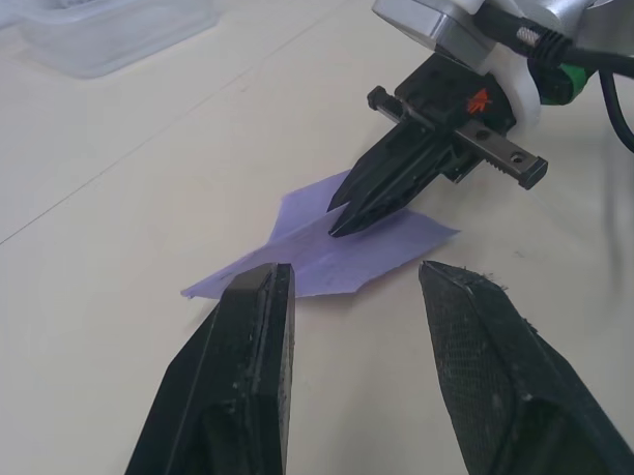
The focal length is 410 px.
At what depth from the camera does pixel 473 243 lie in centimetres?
23.0

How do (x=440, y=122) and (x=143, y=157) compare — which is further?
(x=143, y=157)

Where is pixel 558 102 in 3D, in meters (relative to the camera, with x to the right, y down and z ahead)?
(0.122, -0.068, 0.204)

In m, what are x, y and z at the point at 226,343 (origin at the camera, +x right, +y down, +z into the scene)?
(-0.014, 0.016, 0.063)

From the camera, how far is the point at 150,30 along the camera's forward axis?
1.382ft

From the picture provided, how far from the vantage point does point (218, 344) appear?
0.063 metres

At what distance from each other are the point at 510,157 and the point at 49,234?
272 mm

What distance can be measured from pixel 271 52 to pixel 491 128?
0.308 m

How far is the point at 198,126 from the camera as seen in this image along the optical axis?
1.115 ft

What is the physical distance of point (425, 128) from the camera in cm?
19.7

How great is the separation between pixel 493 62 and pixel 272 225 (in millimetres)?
142

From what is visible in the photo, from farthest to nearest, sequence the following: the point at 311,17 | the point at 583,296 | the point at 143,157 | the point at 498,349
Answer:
the point at 311,17, the point at 143,157, the point at 583,296, the point at 498,349

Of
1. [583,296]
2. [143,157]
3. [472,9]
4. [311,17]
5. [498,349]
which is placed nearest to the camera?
[498,349]

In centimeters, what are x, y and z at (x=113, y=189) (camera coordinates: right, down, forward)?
(-14.5, -3.4, 29.0)

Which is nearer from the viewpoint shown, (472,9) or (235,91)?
(472,9)

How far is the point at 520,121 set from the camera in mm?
197

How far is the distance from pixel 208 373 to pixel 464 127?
0.558 feet

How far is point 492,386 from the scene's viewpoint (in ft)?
0.205

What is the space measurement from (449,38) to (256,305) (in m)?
0.129

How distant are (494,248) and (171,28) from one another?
405 millimetres

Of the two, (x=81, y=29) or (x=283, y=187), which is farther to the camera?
(x=81, y=29)

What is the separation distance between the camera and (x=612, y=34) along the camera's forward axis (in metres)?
0.188

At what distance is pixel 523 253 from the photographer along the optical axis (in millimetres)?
225
